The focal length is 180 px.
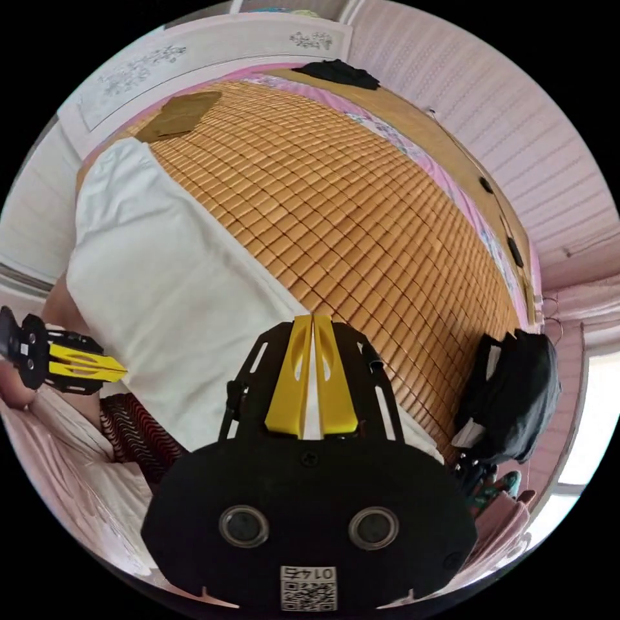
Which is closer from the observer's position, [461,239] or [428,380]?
[428,380]

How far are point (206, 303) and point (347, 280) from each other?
205mm

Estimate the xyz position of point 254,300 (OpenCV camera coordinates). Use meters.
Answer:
(-0.069, -0.020, 0.222)

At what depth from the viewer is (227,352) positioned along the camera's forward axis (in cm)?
19.4

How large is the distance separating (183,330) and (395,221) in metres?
0.41

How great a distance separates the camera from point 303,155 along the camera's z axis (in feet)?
0.97

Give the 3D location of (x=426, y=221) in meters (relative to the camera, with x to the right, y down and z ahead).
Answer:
(0.273, -0.218, 0.332)

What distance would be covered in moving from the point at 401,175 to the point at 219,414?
60.2 centimetres

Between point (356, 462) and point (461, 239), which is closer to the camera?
point (356, 462)

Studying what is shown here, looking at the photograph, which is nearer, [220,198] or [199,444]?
[199,444]

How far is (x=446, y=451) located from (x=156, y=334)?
584 mm

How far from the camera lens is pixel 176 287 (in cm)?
19.2

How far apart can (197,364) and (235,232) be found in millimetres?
196

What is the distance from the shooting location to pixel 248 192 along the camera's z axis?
26.1 cm

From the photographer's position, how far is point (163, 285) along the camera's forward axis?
18.8 centimetres

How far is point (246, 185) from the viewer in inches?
10.31

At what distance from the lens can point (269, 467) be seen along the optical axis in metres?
0.04

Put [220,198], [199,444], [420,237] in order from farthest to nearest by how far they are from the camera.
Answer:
[420,237] > [220,198] > [199,444]

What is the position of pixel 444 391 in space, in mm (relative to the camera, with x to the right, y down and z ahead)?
(273, 150, 283)

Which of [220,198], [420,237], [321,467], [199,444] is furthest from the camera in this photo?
[420,237]

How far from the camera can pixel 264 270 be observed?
0.788 feet

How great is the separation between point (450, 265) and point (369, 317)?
0.877 feet

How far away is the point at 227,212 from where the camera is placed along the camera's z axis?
0.25 m
